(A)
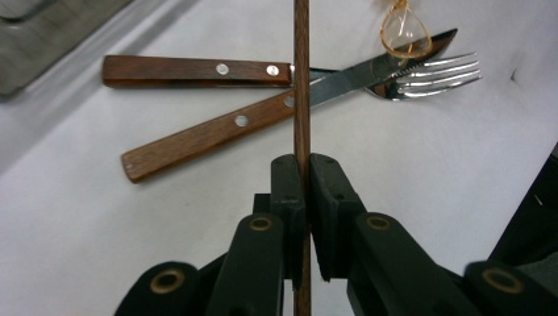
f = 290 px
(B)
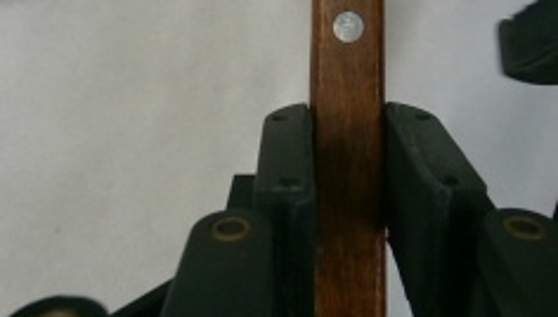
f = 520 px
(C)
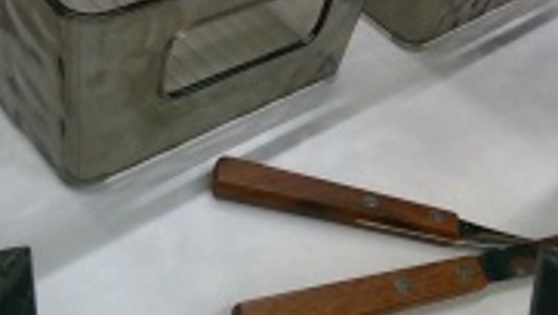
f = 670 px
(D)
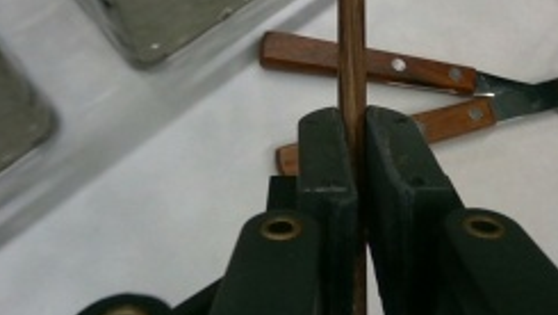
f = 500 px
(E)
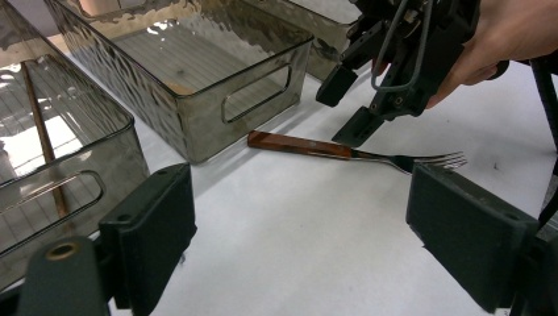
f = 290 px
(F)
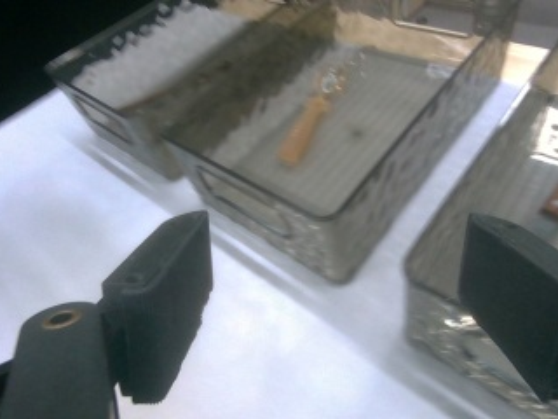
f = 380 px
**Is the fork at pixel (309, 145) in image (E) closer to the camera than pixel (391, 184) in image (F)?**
No

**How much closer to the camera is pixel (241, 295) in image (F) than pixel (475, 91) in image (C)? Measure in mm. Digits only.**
88

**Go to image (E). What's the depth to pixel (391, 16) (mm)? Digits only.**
211

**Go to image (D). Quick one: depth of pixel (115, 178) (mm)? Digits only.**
204

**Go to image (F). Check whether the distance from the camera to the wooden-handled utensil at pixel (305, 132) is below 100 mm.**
No

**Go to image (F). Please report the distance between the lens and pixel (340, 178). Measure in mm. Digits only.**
305

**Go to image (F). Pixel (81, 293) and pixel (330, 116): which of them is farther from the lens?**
pixel (330, 116)

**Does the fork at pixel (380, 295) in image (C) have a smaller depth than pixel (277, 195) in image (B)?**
No

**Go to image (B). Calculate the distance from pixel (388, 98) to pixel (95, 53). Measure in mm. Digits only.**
92

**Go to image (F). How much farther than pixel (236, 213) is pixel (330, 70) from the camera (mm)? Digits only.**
106

